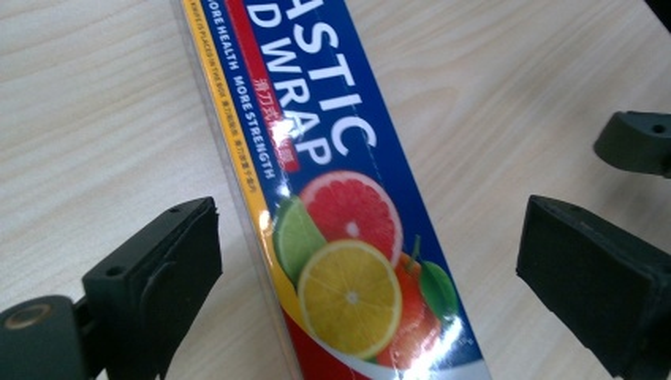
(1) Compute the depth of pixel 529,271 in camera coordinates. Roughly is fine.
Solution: about 9 cm
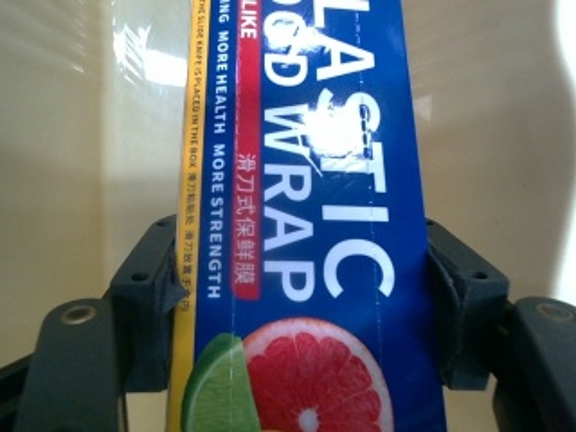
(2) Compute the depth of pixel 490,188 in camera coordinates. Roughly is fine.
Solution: about 27 cm
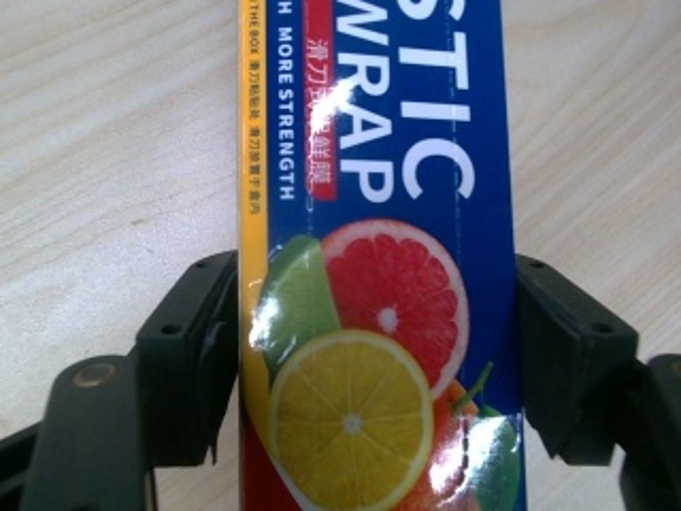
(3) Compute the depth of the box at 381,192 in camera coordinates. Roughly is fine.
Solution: about 8 cm
